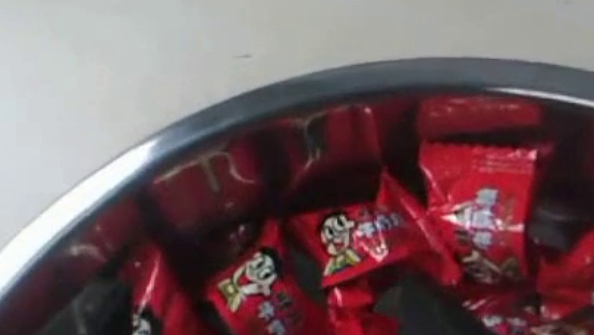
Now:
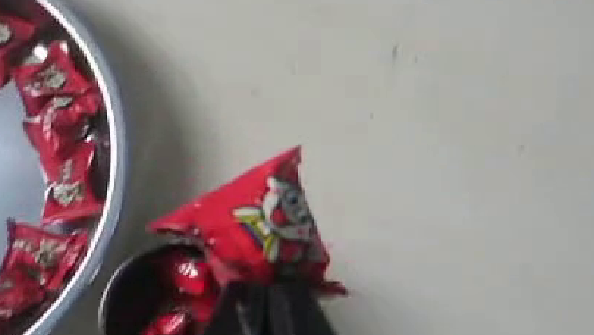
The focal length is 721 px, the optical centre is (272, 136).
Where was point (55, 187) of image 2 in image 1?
out of view
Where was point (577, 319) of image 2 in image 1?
out of view
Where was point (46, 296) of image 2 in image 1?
out of view
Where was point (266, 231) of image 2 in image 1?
moved
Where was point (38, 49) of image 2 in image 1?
out of view
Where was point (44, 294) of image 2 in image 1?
out of view
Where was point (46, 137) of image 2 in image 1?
out of view
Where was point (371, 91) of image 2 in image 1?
out of view
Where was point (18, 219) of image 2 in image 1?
out of view
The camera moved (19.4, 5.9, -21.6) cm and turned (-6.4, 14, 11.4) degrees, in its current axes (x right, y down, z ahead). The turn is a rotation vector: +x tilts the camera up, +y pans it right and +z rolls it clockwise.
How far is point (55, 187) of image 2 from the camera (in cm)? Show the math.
Match in image 1: out of view, so can't triangulate
Depth ≈ 37.3 cm
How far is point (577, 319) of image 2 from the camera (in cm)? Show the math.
Match in image 1: out of view, so can't triangulate
Depth ≈ 37.1 cm
